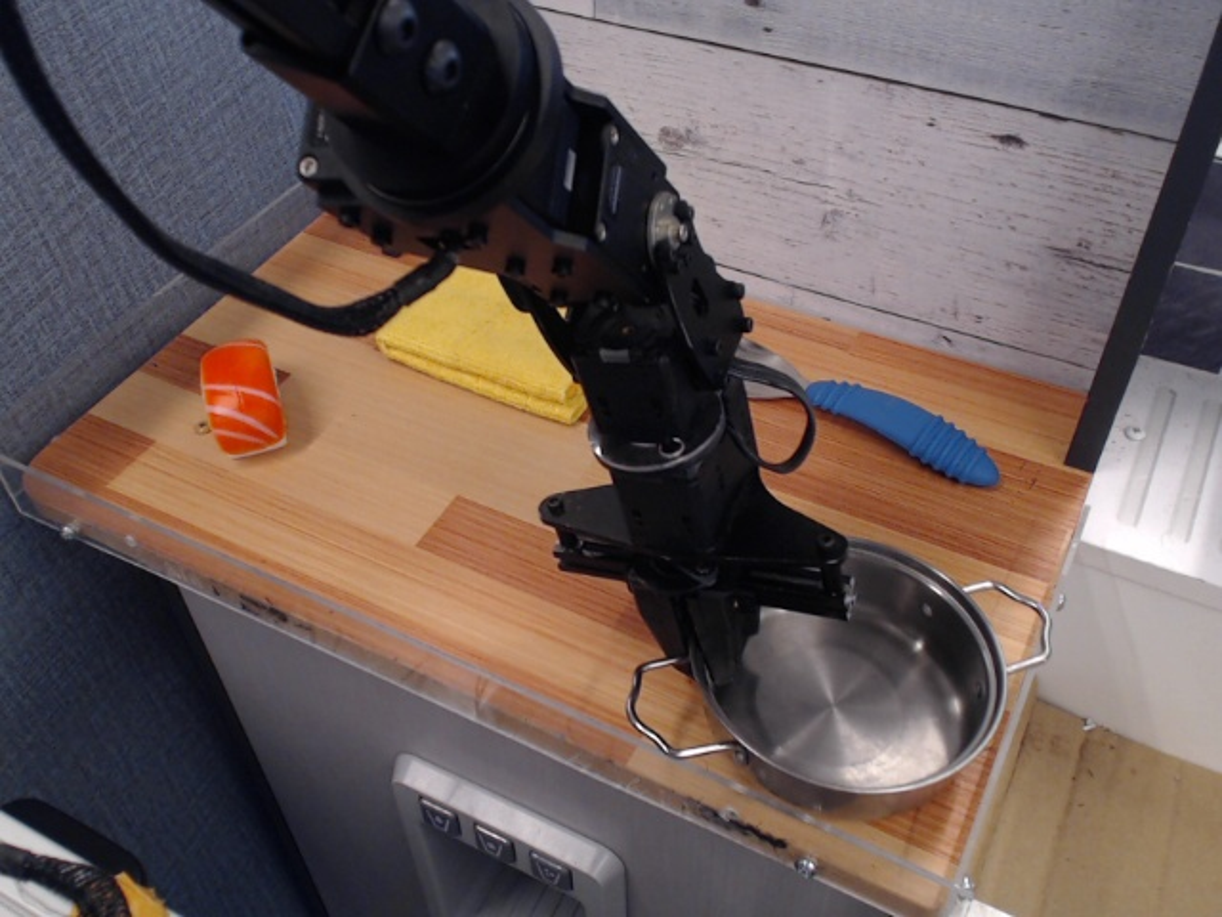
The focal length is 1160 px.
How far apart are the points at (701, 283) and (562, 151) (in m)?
0.069
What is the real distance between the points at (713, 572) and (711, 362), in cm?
8.2
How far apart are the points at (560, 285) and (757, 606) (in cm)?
16.2
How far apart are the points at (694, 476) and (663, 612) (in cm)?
6.5
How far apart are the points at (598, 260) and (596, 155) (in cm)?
2.3
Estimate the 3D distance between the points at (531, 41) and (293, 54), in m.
0.046
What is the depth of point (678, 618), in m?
0.387
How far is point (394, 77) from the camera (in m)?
0.189
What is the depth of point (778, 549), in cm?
34.8
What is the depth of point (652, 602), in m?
0.377
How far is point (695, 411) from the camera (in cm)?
32.8
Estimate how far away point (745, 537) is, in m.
0.355
